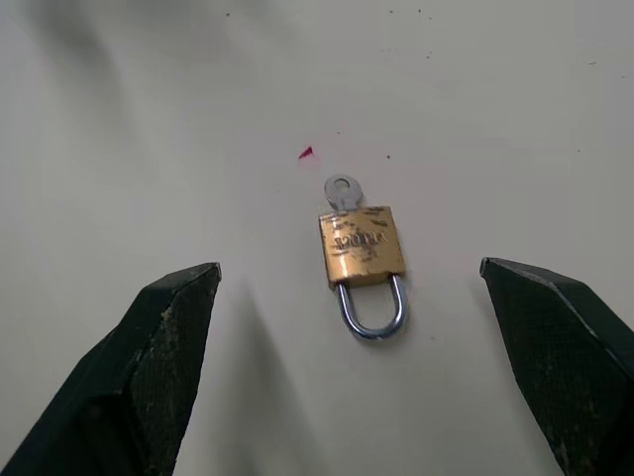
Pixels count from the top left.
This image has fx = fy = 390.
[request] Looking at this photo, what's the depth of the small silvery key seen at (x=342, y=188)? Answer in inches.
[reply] 5.2 inches
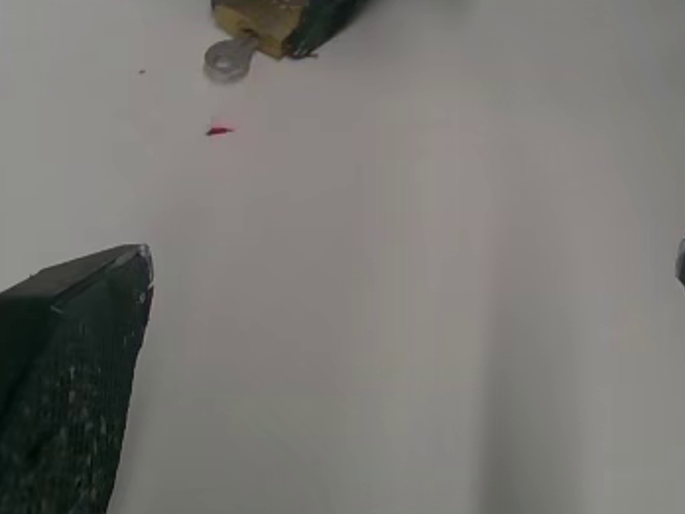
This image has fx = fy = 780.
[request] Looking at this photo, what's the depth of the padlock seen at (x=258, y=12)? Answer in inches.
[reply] 8.3 inches
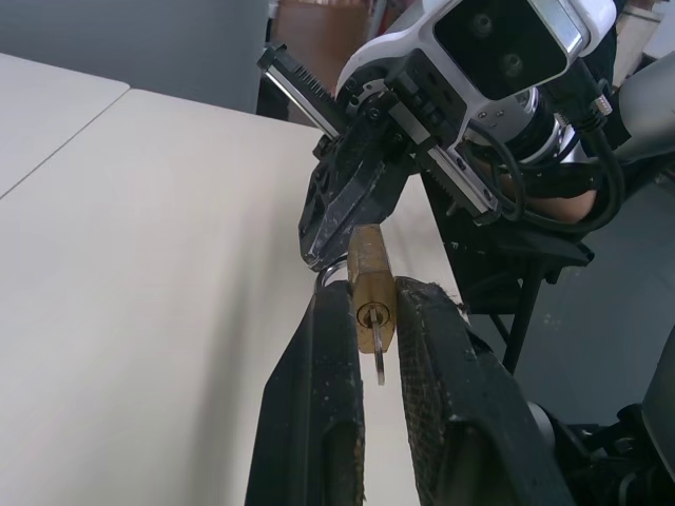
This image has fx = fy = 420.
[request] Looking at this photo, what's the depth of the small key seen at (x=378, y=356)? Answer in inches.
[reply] 3.9 inches
